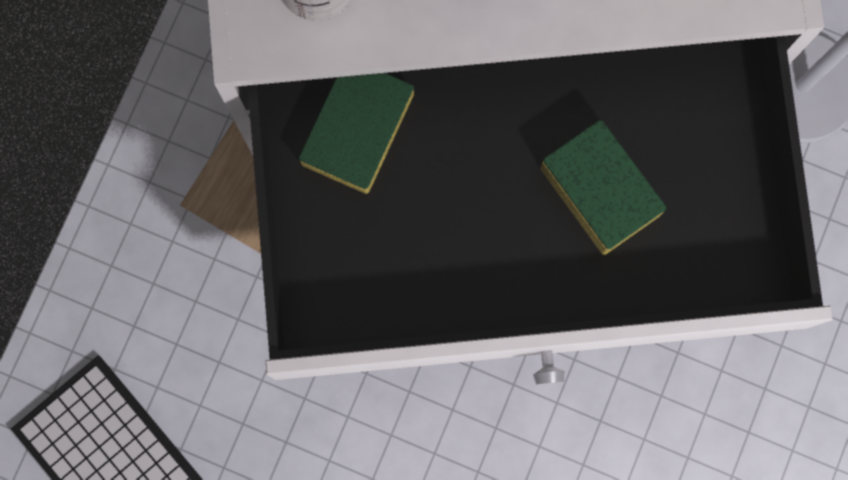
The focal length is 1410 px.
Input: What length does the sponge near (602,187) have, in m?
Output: around 0.10m
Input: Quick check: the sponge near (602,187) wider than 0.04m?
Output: yes
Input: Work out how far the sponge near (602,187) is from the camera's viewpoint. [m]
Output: About 1.22m.
